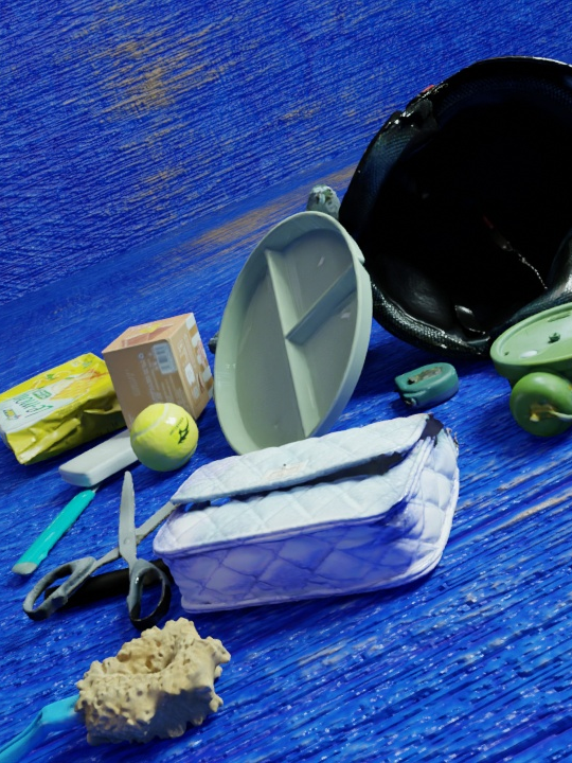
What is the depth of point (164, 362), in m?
0.99
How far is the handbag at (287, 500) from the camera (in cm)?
65.5
